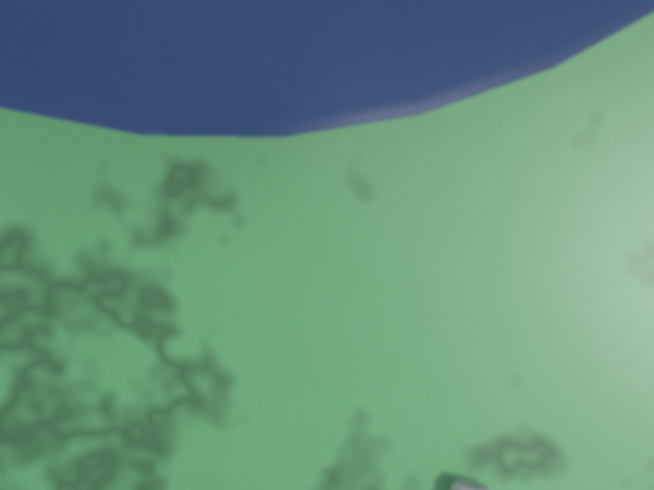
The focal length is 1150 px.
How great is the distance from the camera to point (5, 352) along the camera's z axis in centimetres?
20.8

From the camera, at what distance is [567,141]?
0.683ft

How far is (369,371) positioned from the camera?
0.21 m

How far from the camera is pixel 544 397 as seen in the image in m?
0.21

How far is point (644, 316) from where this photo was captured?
21.4 cm

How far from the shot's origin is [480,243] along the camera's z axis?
210mm
